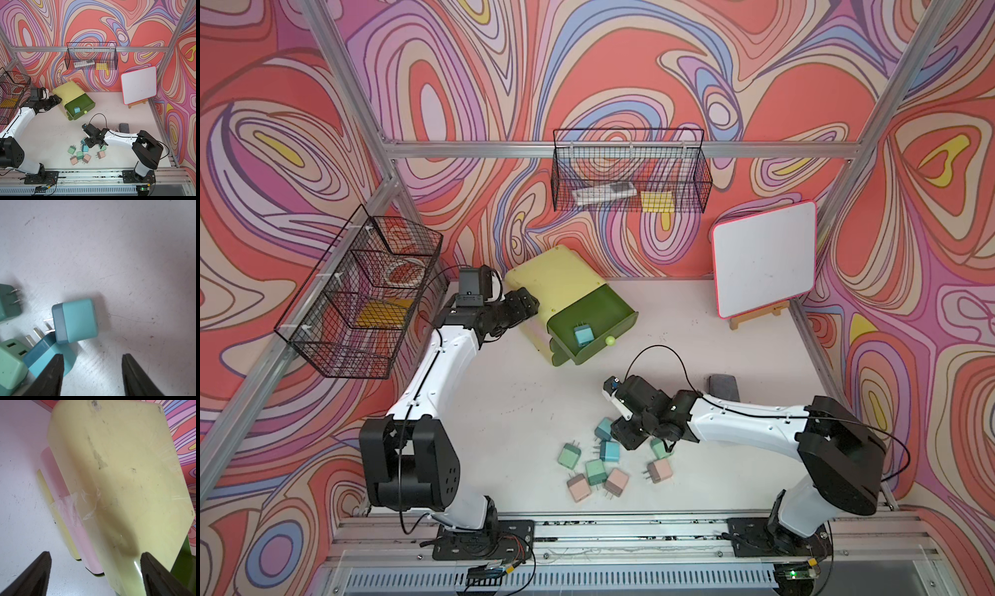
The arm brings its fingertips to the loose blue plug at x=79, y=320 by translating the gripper 1.8 cm left, 1.6 cm up and 3.1 cm forward.
